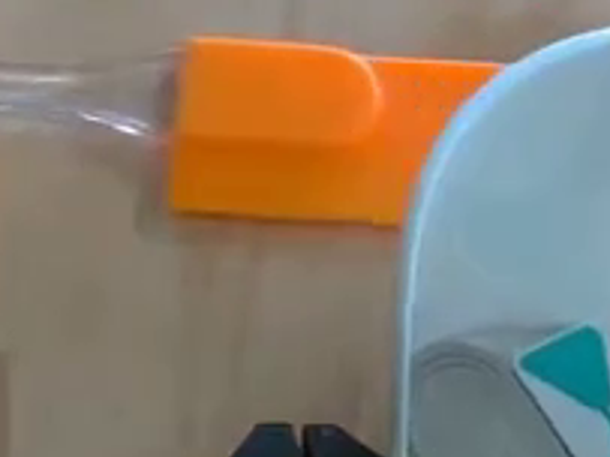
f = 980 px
Depth check: is the spot at x=58, y=317 in front of the spot at x=569, y=4 from the camera's point of view?
Answer: yes
Please estimate how far the spot at x=58, y=317 lies from the spot at x=569, y=4. Answer in metres. A rough figure will do. Just the number.
Answer: 0.11
Checking: how far is the spot at x=163, y=296 from my camera right now, in metres? A rough figure will do. Just the number.
Answer: 0.16
From where this photo was taken, how far away is the spot at x=148, y=55, in metres? A rough figure will do. Just the number.
Answer: 0.18
Estimate the true distance between the spot at x=386, y=193 and the spot at x=449, y=374. Answer in metres. A rough figure will do. Just the number.
Answer: 0.03
Estimate the distance that separates the spot at x=163, y=296 and the spot at x=148, y=55. Answer in metres. A rough figure will do. Just the number.
Answer: 0.05
